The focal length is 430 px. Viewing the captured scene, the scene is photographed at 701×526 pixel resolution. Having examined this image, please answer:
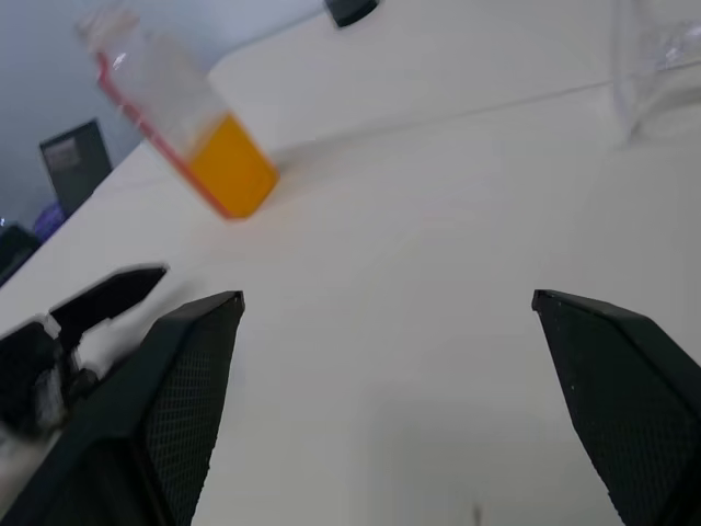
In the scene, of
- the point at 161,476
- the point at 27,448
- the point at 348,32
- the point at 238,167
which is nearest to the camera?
the point at 161,476

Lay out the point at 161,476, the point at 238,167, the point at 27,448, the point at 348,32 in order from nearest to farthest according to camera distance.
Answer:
the point at 161,476, the point at 27,448, the point at 238,167, the point at 348,32

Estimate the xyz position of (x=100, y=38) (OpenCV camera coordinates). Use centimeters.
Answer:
(-14.9, -13.7, 26.3)

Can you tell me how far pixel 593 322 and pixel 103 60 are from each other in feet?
0.984

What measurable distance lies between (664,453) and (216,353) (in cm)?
7.5

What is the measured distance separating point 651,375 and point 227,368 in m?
0.076

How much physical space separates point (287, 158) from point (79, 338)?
0.702 ft

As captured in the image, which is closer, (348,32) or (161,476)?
(161,476)

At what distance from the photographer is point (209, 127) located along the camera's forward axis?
1.035ft

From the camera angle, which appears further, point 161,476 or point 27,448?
point 27,448

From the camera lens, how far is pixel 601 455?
0.251 ft

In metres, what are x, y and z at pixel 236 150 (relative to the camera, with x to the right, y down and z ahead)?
(-0.082, -0.085, 0.332)

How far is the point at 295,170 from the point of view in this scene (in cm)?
36.0

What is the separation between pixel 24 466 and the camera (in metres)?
0.237

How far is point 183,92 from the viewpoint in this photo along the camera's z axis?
0.297m

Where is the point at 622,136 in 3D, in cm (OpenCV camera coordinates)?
(13.8, -6.2, 21.1)

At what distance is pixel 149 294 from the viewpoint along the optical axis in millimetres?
322

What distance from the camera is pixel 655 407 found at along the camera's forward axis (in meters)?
0.064

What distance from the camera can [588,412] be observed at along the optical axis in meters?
0.080

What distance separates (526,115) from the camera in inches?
10.22

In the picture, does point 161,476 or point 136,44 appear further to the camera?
point 136,44

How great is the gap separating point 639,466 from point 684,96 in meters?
0.216
